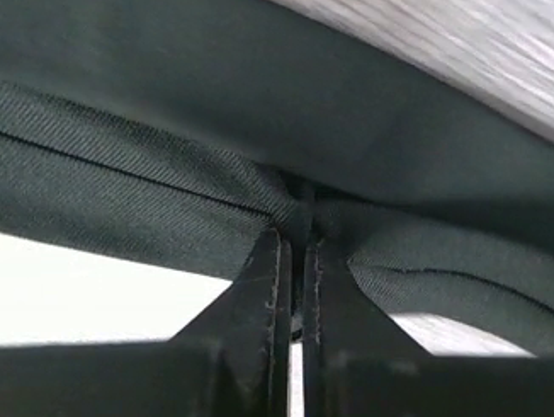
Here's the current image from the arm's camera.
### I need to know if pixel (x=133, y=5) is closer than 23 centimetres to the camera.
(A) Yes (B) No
(A)

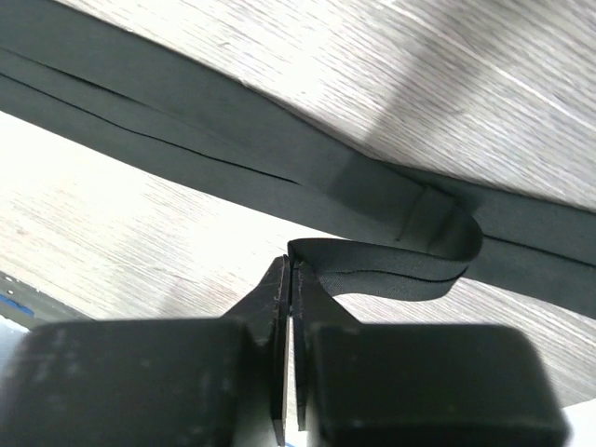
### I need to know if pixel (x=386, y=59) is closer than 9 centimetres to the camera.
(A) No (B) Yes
(A)

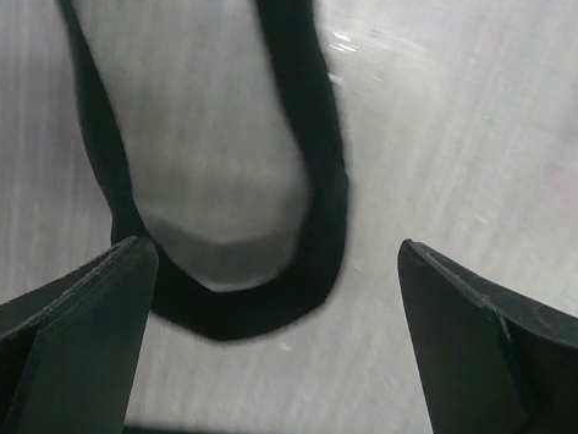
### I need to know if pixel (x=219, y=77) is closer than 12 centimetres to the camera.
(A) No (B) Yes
(A)

